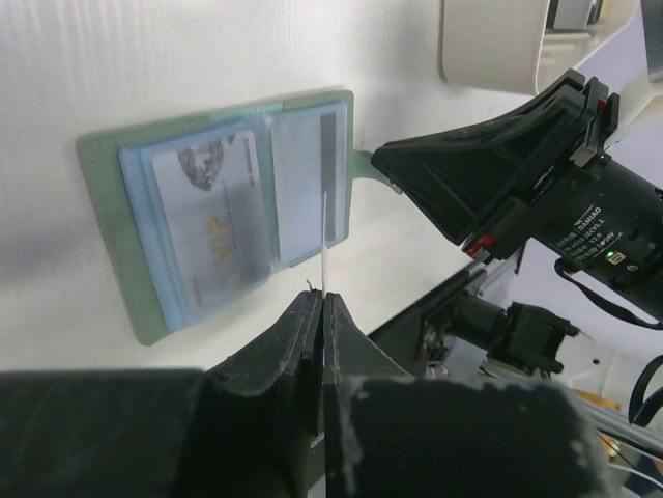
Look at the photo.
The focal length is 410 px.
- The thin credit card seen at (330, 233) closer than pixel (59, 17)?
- no
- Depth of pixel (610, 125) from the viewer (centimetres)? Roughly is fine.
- I'd estimate 19 centimetres.
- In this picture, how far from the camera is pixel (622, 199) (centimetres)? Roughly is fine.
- Roughly 20 centimetres.
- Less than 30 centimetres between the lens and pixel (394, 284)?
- no
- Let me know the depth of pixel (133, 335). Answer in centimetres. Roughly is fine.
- Roughly 20 centimetres from the viewpoint.
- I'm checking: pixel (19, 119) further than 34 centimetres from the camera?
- no
